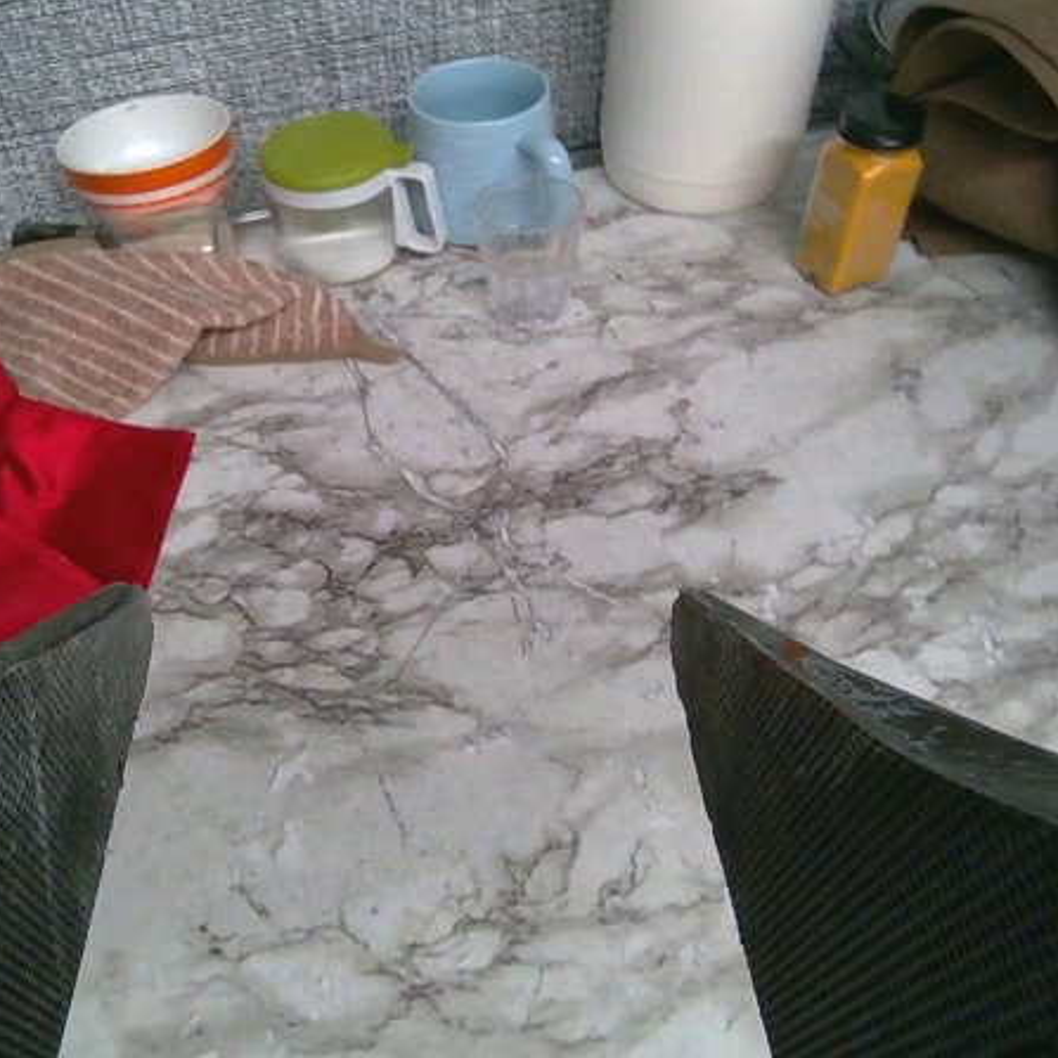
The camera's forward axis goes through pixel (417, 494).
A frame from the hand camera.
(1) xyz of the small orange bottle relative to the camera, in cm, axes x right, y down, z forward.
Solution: (24.5, -16.9, 49.9)
